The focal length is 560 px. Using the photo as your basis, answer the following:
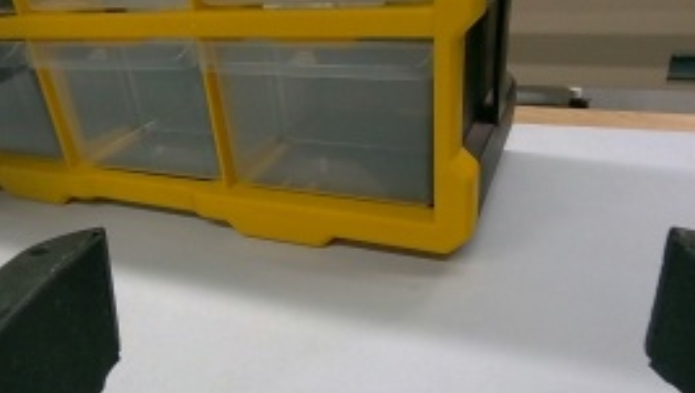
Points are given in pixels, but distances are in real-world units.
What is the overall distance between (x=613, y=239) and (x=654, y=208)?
44 mm

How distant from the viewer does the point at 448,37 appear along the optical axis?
0.225m

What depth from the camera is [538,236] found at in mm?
291

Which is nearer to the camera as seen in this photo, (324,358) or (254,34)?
(324,358)

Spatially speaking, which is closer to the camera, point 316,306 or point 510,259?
point 316,306

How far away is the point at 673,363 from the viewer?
0.296ft

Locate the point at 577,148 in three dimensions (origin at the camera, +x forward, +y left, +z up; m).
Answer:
(0.385, -0.155, 0.032)

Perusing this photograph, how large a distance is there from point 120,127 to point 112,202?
55 millimetres

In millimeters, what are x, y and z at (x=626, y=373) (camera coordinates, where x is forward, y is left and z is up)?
(205, -101, -64)

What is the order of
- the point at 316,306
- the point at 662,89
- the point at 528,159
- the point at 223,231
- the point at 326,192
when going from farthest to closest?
the point at 662,89
the point at 528,159
the point at 223,231
the point at 326,192
the point at 316,306

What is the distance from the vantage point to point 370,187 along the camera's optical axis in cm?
28.3

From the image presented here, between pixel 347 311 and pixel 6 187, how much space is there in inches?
10.79

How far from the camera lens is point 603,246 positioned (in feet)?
0.914

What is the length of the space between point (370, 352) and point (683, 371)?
0.146 m

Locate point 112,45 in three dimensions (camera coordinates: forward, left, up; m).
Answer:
(0.295, 0.125, 0.080)

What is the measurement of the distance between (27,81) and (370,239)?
0.238m

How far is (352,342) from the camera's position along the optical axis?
0.229 meters

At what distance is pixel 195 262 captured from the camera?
0.292 meters

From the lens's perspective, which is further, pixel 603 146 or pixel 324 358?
pixel 603 146

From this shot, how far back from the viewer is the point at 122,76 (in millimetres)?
314

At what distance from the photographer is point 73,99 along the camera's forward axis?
0.335 metres

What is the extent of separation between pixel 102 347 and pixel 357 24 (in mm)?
184

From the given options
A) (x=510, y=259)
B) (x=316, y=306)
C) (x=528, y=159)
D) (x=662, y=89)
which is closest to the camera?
(x=316, y=306)
